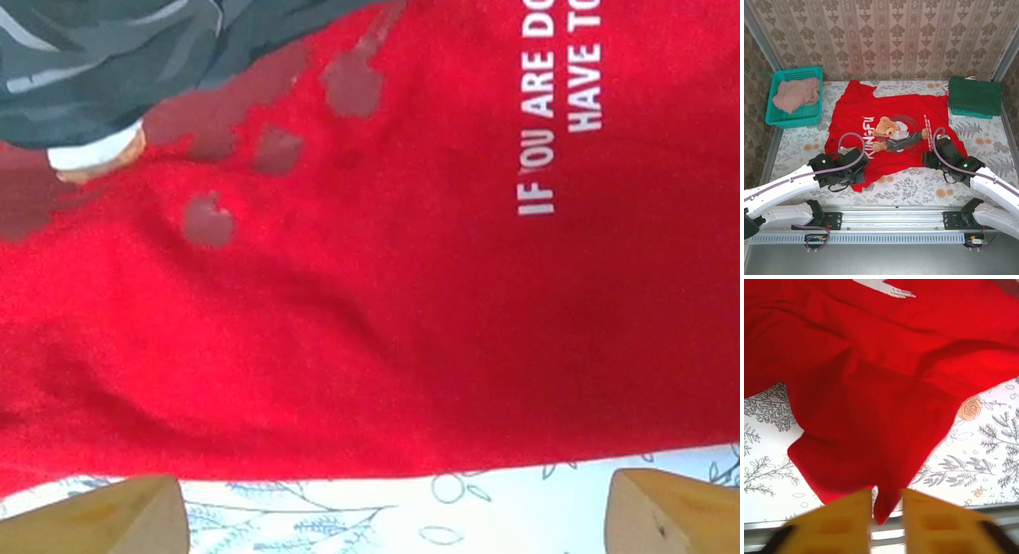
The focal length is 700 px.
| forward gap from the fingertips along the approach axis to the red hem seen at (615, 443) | 6.7 cm |
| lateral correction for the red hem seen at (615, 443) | right |
